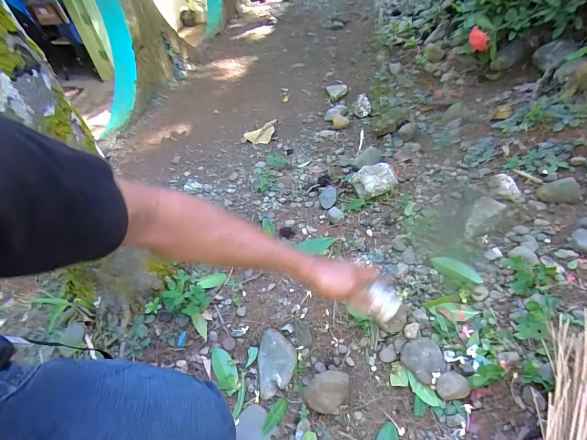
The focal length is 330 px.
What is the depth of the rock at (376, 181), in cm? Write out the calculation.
Opposite edges: (354, 188), (394, 171)
Actual size: about 12.3 cm
Apparent size = sqrt((394 - 354)^2 + (188 - 171)^2) = 43 px
Distance = focal length * actual size / apparent size = 330 * 12.3 / 43 = 94.4 cm
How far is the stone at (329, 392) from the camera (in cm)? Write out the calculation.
Opposite edges: (303, 391), (348, 391)
Actual size: about 7.7 cm
Apparent size = 348 - 303 = 45 px
Distance = focal length * actual size / apparent size = 330 * 7.7 / 45 = 56.5 cm
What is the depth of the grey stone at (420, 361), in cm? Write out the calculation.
Opposite edges: (408, 342), (439, 375)
Actual size: about 7.9 cm
Apparent size = sqrt((439 - 408)^2 + (375 - 342)^2) = 45 px
Distance = focal length * actual size / apparent size = 330 * 7.9 / 45 = 57.9 cm
